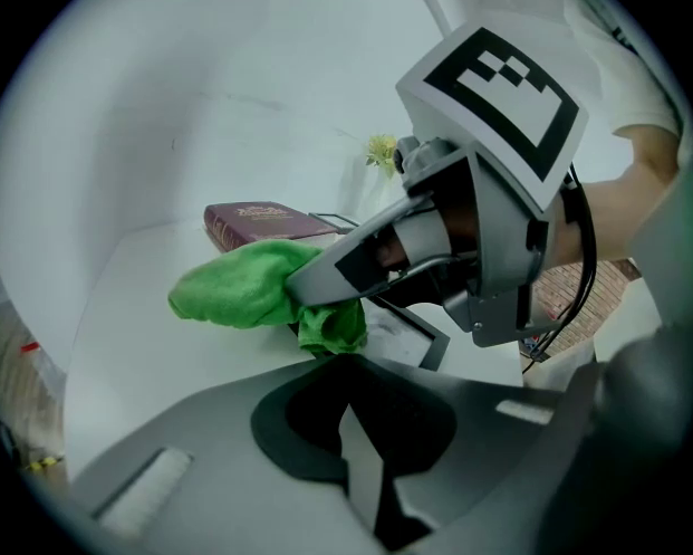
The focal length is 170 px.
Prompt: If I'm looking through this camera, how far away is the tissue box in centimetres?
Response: not in frame

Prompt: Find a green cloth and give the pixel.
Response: (237,287)

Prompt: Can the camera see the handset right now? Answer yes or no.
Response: no

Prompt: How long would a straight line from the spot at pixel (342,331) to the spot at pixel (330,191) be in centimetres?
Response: around 53.0 centimetres

